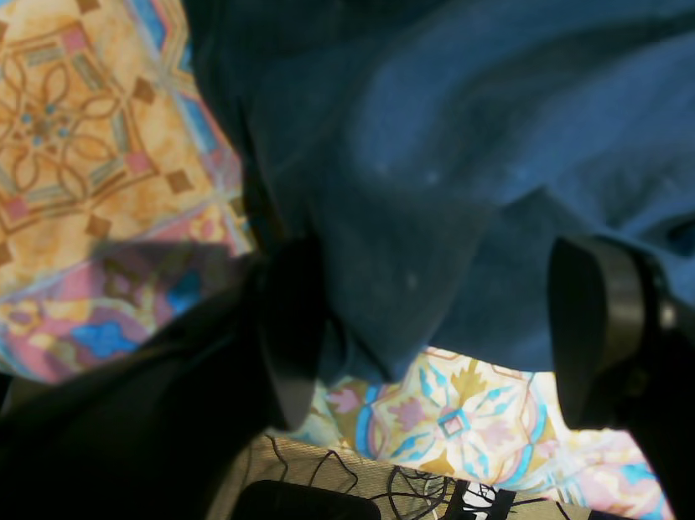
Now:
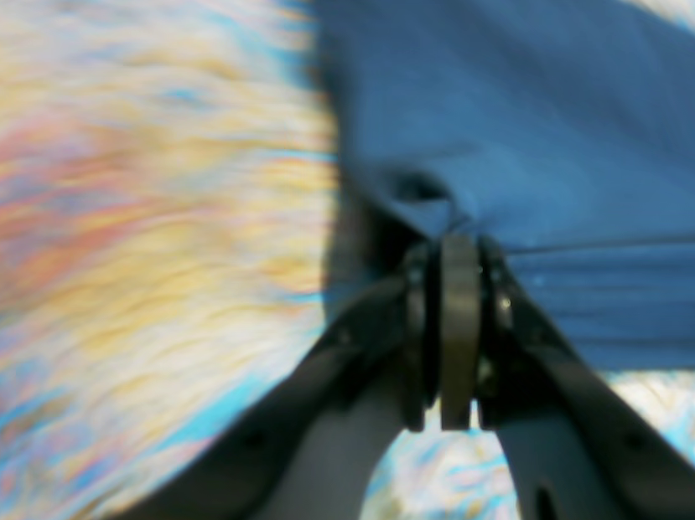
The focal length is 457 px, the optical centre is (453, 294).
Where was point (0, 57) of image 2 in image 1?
out of view
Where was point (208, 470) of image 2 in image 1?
on the gripper
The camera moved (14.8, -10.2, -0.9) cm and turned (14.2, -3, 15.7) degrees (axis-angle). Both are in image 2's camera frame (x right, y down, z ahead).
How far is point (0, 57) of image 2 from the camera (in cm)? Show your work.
Match in image 1: out of view, so can't triangulate
Depth: about 22.8 cm
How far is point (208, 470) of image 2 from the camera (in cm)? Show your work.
Match in image 1: it moves with the camera, so can't triangulate
Depth: about 5.8 cm
